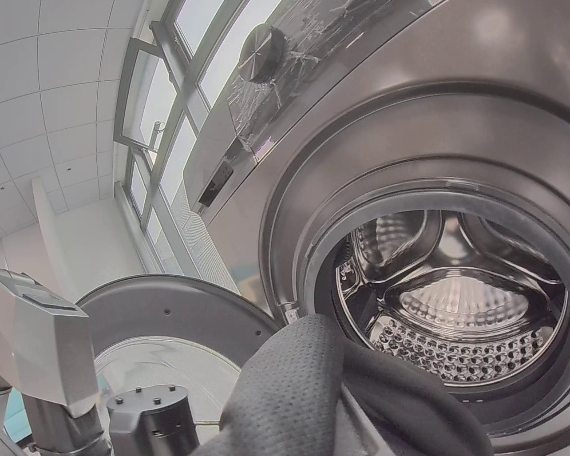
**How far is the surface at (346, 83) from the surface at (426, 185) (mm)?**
99

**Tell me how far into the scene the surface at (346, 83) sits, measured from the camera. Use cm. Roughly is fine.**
16

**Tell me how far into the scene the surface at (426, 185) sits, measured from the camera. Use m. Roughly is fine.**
0.15

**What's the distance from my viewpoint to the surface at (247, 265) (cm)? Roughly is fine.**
35

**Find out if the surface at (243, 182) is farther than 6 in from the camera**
yes

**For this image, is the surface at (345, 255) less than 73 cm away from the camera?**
yes

